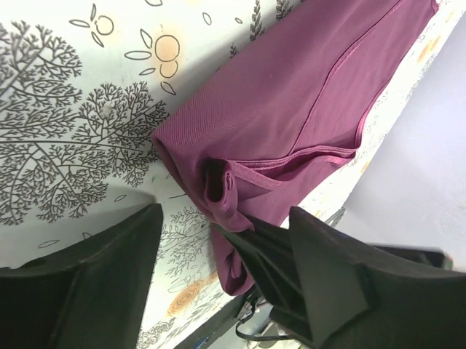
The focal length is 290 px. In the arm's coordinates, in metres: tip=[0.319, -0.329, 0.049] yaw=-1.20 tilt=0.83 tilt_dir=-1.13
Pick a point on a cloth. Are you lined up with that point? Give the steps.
Cloth: at (275, 121)
Where the gripper would land if it went straight down: (190, 185)
Offset right in the image ~ 0.063 m
Offset up in the image ~ 0.014 m
Image right, in the arm's axes = (cos(yaw), sin(yaw)) = (cos(-1.20), sin(-1.20)) = (0.362, -0.932)
Image up, in the arm's axes = (-sin(yaw), cos(yaw)) = (0.932, 0.362)
Move = offset right * image right + offset up * image up = 0.063 * (0.362, -0.932) + 0.014 * (0.932, 0.362) = (0.036, -0.054) m
Goal = tip + move = (0.319, -0.329) + (0.036, -0.054) = (0.355, -0.383) m
Length of the move = sqrt(0.036**2 + (-0.054)**2) = 0.065 m
Lined up (within 0.02 m)? 0.065 >= 0.02, so no
